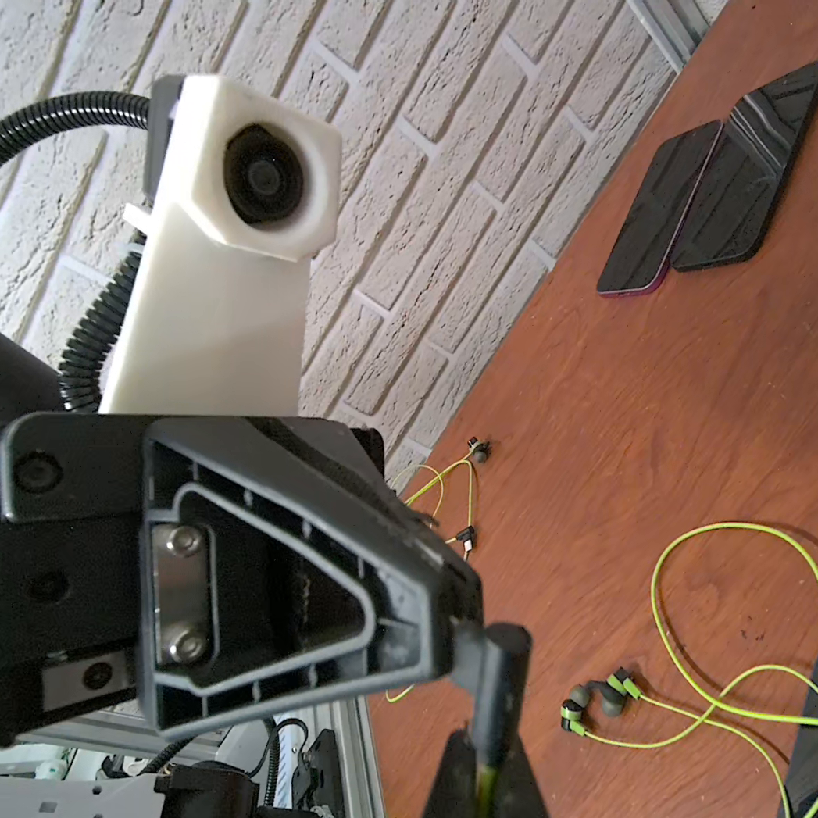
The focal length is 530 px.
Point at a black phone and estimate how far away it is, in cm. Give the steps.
Location: (654, 219)
Edge pixels: (623, 295), (695, 128)
Apparent size = √((695 − 623)² + (295 − 128)²) = 182 px
True size ≈ 14.6 cm
Distance = focal length × true size / apparent size = 530 × 14.6 / 182 = 42.5 cm
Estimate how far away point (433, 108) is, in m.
0.533
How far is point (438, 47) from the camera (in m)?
0.515
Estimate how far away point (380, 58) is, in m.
0.502
